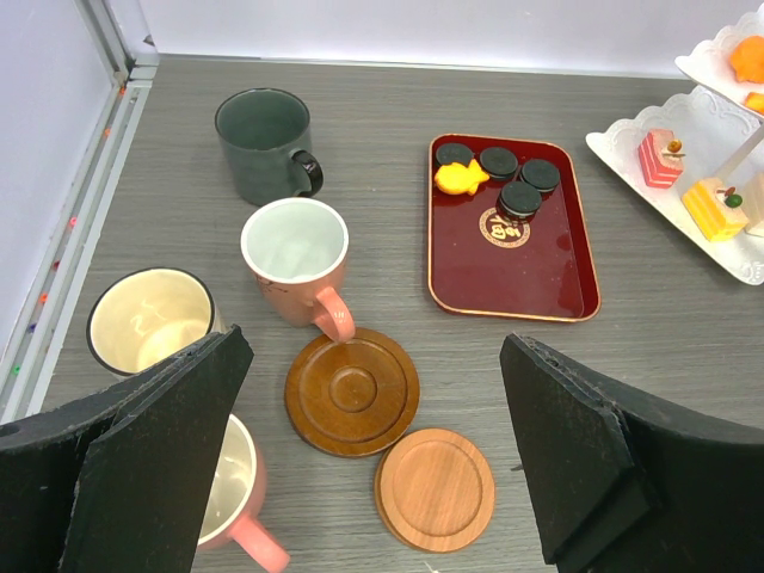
The cream mug near (155, 310) is not as close as the pink mug near (295, 235) to which side edge of the photo, left or right? Right.
A crop window is centered on the pink mug near (295, 235). To re-center it on the cream mug near (155, 310), which way should it slide, right or left? Left.
